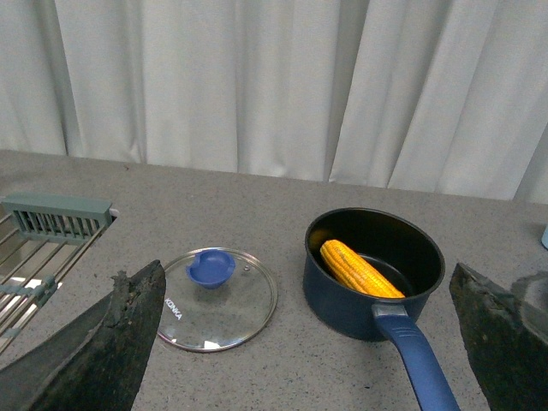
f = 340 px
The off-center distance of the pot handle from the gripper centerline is 11.0 centimeters right.
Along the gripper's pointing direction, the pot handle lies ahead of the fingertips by 9.2 centimeters.
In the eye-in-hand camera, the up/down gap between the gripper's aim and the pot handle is 17.9 centimeters down.
